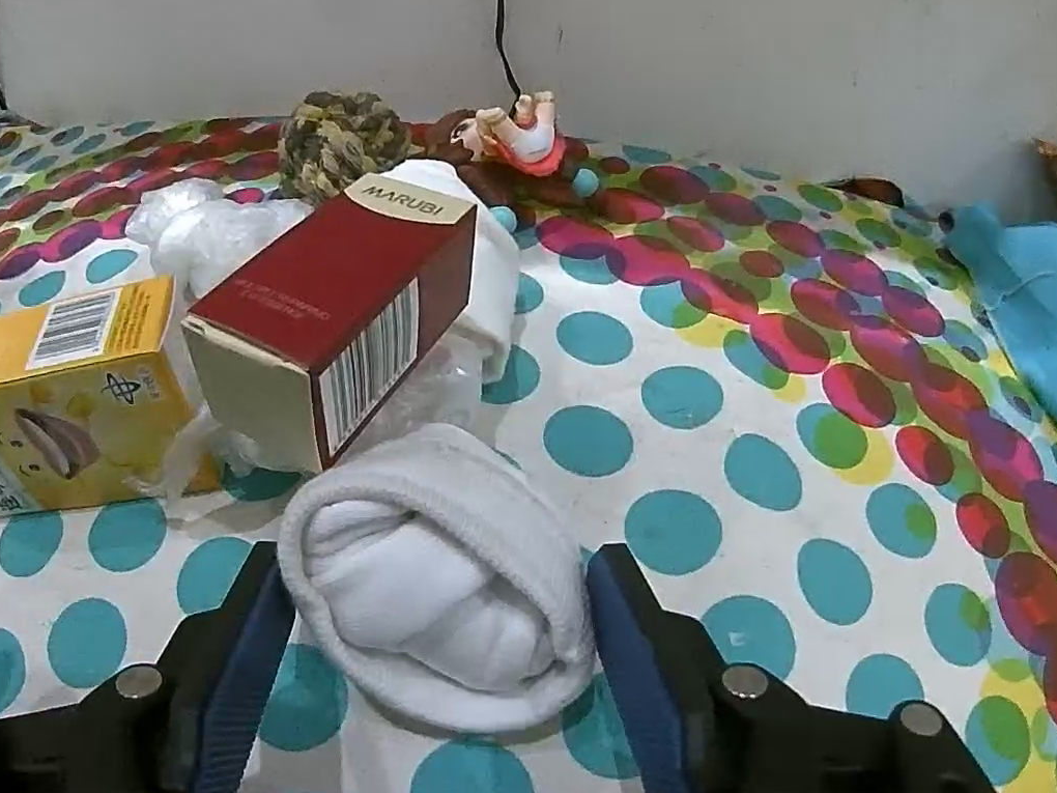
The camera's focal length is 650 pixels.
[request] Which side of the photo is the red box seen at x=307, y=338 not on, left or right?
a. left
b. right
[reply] b.
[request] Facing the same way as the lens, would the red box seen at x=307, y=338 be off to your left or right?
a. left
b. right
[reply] a.
